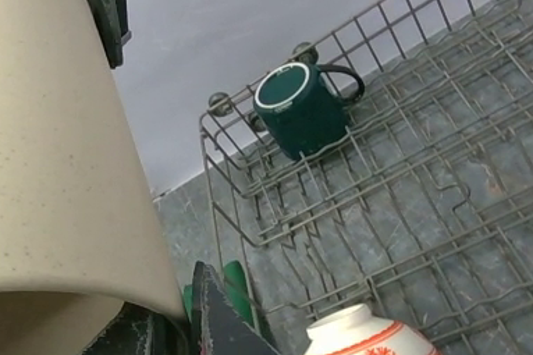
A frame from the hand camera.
**Measure the width of the dark green mug at x=304, y=107 from the image. Report lengths in mm.**
108mm

**What's the depth of the dark green mug at x=304, y=107 in this frame in mm?**
599mm

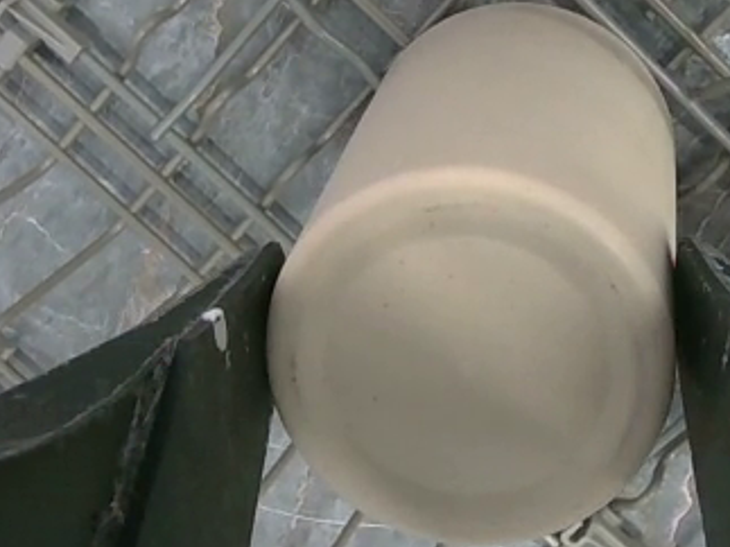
**Measure the width of the cup at x=502, y=152 from the image. Report lengths in mm.**
56mm

**What's the depth of the cup at x=502, y=152 in this frame in mm?**
128mm

